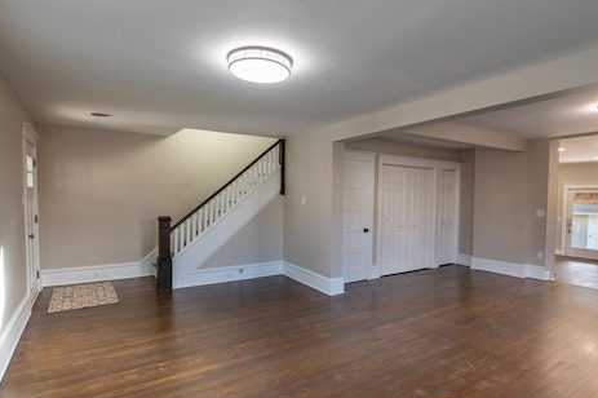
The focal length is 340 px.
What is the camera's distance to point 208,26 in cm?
208

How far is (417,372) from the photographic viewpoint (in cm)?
279

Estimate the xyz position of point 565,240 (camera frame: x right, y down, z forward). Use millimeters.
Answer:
(7133, 1139, 8997)

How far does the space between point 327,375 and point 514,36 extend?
277 centimetres

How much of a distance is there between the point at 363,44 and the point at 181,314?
11.8ft

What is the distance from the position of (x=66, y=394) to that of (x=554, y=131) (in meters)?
6.68

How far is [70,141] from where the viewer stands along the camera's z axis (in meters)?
5.43

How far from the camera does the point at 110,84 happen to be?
3187 mm

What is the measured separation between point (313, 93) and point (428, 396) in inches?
110

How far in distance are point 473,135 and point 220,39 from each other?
4.43 m

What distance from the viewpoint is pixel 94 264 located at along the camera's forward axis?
558cm

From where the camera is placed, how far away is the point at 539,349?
3.23m

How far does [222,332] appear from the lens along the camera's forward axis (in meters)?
3.59

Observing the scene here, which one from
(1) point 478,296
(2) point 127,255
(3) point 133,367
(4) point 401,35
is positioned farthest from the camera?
(2) point 127,255

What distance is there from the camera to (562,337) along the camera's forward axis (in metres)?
3.50

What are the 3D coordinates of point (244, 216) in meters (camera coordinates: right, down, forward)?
(-0.95, 0.32, 5.92)

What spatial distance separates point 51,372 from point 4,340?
524 millimetres

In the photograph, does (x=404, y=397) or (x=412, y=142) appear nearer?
(x=404, y=397)

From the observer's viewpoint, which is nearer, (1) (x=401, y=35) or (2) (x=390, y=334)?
(1) (x=401, y=35)

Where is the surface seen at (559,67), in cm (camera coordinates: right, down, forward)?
(188, -94, 247)

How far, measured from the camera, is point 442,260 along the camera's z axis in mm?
7301

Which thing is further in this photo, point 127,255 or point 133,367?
point 127,255

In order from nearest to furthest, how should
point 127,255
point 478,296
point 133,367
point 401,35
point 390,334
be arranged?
point 401,35 → point 133,367 → point 390,334 → point 478,296 → point 127,255
